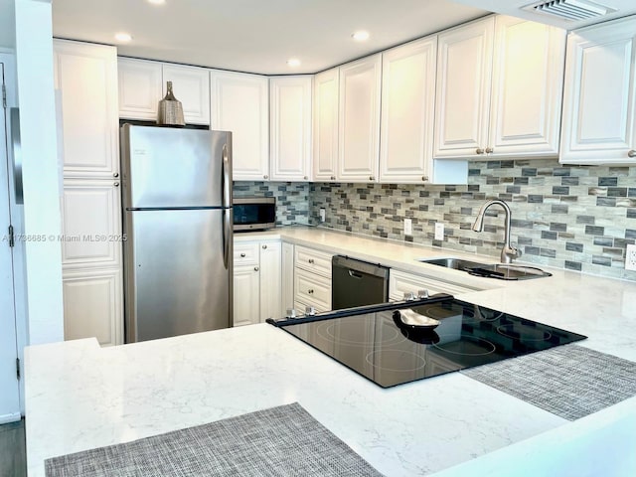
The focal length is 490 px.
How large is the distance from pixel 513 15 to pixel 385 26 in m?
1.09

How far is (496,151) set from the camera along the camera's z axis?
2443mm

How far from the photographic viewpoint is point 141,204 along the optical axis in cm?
307

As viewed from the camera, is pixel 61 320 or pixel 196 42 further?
pixel 196 42

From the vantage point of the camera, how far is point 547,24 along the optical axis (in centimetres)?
194

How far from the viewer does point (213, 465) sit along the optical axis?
73cm

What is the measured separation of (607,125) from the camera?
1.94 m

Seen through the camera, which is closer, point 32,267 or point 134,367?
point 134,367

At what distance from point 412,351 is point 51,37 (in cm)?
187

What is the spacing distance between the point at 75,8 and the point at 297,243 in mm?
2020

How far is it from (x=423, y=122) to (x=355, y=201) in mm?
1243

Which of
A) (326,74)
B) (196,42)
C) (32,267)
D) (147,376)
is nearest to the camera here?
(147,376)

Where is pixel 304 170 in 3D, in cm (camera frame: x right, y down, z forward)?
(-11, -58, 414)

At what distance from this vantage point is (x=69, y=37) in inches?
119

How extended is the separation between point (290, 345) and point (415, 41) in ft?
7.65

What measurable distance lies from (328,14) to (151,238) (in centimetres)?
172

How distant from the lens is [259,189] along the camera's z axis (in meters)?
4.38

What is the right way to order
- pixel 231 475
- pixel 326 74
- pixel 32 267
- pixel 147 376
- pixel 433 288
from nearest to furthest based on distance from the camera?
pixel 231 475 < pixel 147 376 < pixel 32 267 < pixel 433 288 < pixel 326 74

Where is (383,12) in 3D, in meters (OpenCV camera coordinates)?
(0.34, -1.18, 2.54)

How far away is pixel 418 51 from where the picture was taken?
294 cm

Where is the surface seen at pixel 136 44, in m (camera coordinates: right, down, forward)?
(-1.18, -1.26, 3.16)

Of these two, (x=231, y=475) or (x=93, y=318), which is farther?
(x=93, y=318)

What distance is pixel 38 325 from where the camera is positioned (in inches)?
80.8
